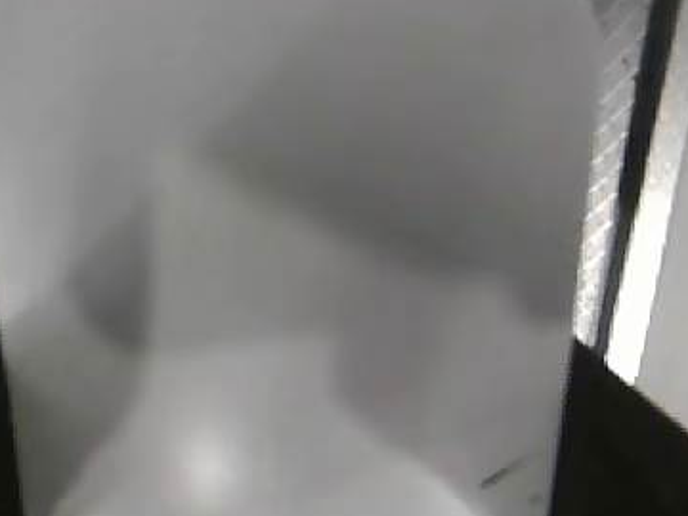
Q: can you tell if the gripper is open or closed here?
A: no, the gripper's jaws can't be made out clearly enough to say if it's open or closed.
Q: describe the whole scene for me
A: a blurry, pale surface with soft shadows and a bright spot near the bottom takes up most of the view. along the right there's a shiny textured strip, a thin dark line and a bright band, with a black shape below them.
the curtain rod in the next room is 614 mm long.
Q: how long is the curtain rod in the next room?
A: 614 mm
Q: I need to know: is pixel x=639, y=186 nearer the camera than pixel x=215, y=134 is?
A: Nope
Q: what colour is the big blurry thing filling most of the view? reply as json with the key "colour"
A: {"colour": "grey"}
